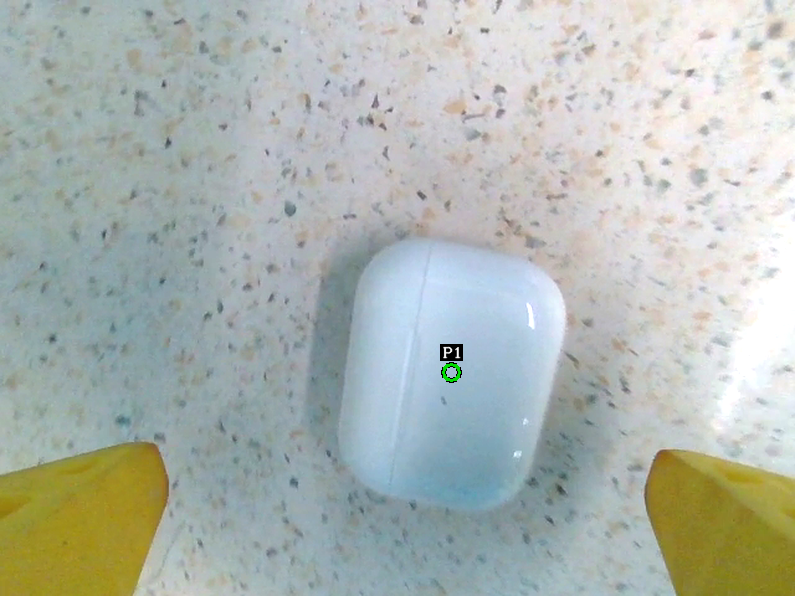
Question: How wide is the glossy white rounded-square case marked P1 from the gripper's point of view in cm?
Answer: About 4.4 centimeters, judging by the image.

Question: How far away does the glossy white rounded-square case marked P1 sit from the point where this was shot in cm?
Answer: Roughly 9.9 centimeters from the viewpoint.

